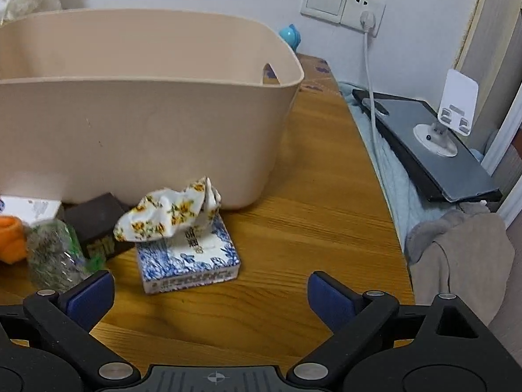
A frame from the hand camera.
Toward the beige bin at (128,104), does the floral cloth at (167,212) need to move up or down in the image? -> up
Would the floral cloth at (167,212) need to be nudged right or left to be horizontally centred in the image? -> right
